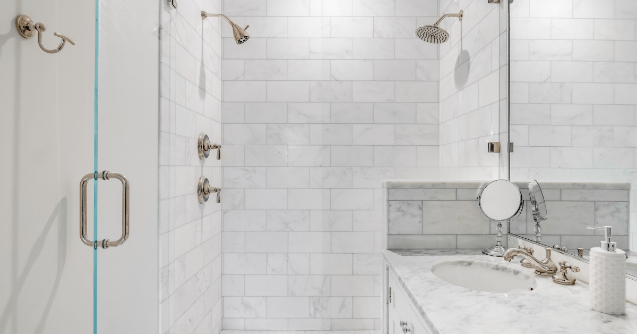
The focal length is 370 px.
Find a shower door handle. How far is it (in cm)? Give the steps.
Location: (123, 210)
Opposite edges: (102, 247), (106, 170)
Apparent size = √((106 - 102)² + (247 - 170)²) = 77 px
Physical size ≈ 21.0 cm
Distance = focal length × physical size / apparent size = 370 × 21.0 / 77 = 100.9 cm
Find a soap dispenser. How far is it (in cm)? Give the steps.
Location: (608, 276)
Opposite edges: (604, 226), (609, 314)
Apparent size = √((609 - 604)² + (314 - 226)²) = 88 px
Physical size ≈ 19.2 cm
Distance = focal length × physical size / apparent size = 370 × 19.2 / 88 = 80.7 cm
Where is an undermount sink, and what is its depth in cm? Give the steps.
Location: (484, 276)
Opposite edges: (431, 268), (537, 285)
Apparent size = √((537 - 431)² + (285 - 268)²) = 107 px
Physical size ≈ 34.4 cm
Distance = focal length × physical size / apparent size = 370 × 34.4 / 107 = 119.0 cm
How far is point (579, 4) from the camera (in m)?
1.053
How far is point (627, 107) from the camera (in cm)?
90.6
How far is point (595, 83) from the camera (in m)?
0.993
